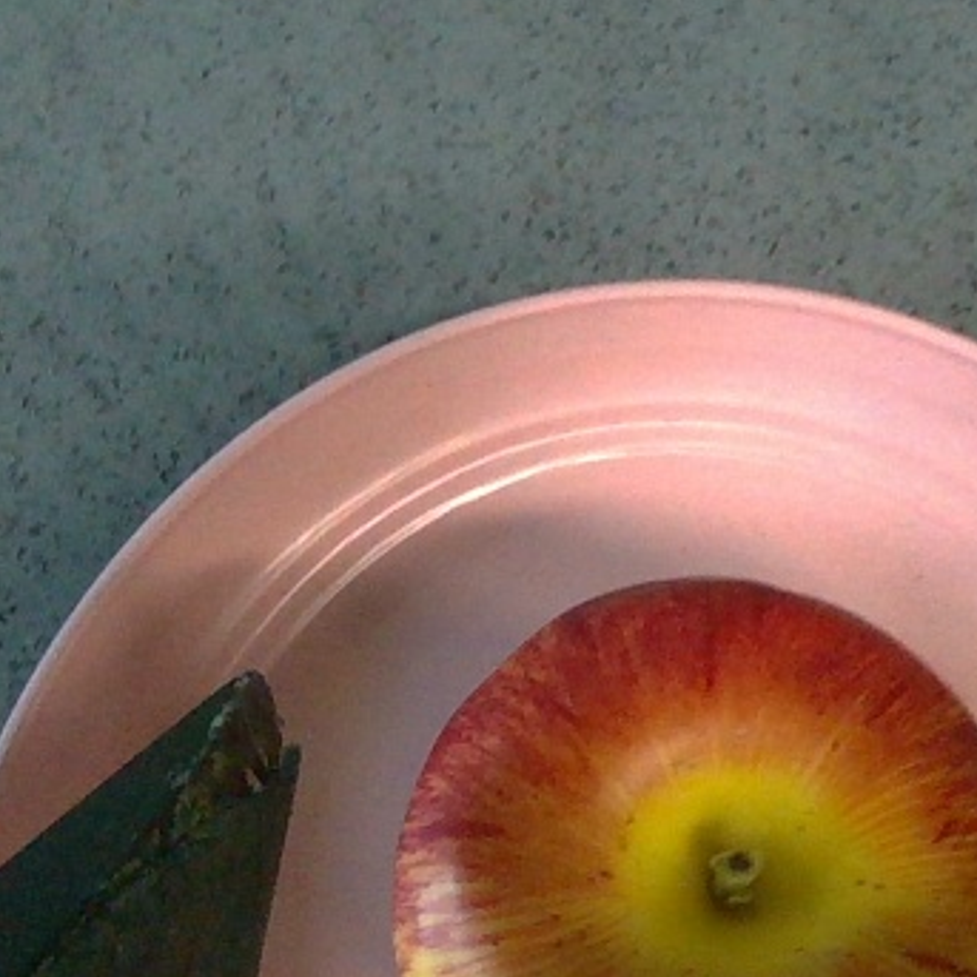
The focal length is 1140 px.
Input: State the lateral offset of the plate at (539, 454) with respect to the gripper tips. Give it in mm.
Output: Probably 24 millimeters to the left.
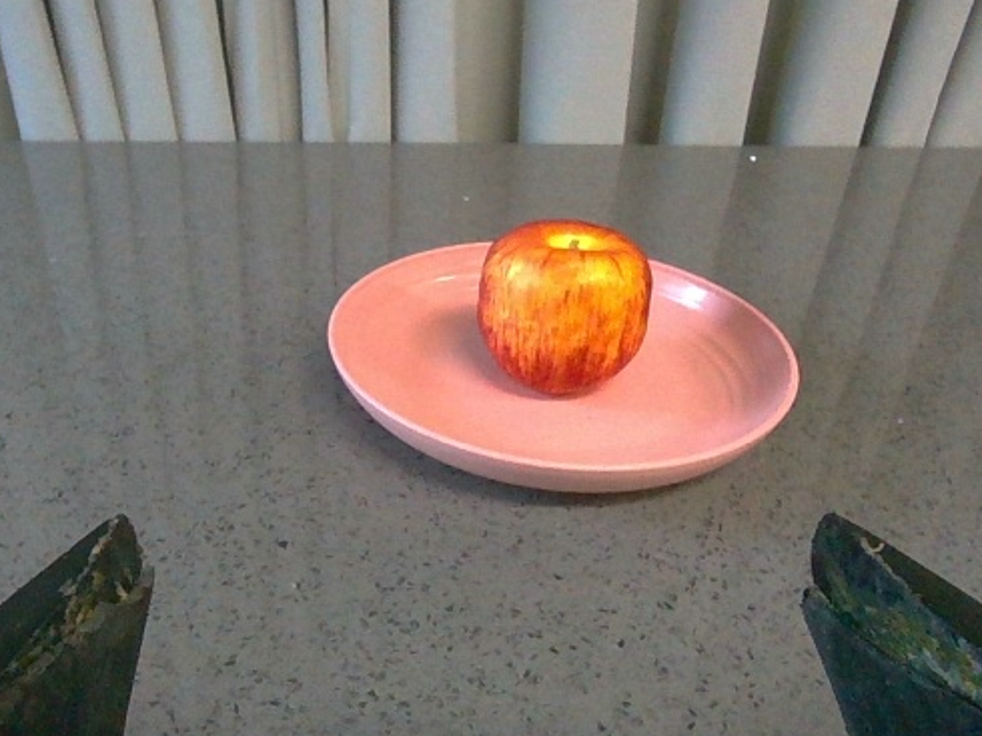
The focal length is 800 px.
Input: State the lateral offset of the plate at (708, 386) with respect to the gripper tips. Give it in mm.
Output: Probably 124 millimeters to the right.
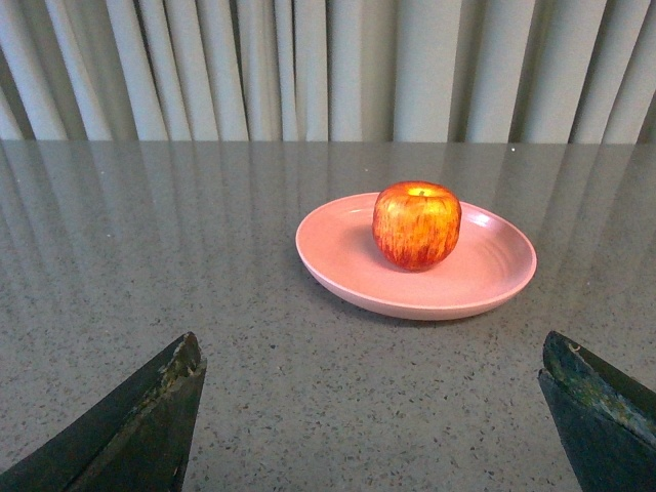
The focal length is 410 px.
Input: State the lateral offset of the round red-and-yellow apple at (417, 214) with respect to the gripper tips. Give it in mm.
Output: Probably 56 millimeters to the right.
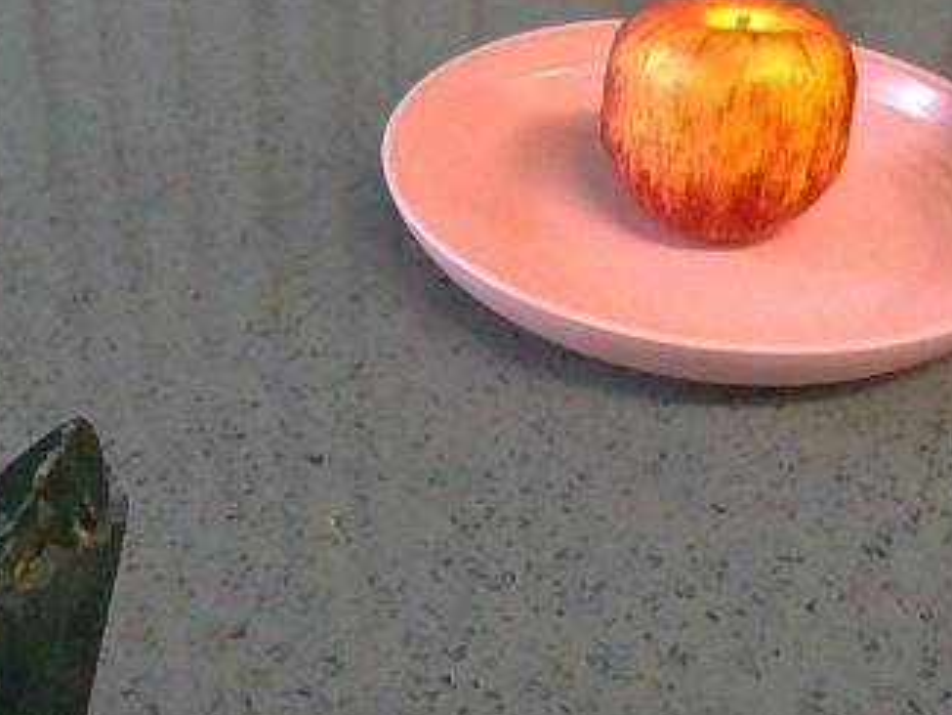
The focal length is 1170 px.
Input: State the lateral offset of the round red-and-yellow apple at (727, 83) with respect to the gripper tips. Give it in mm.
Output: Probably 56 millimeters to the right.
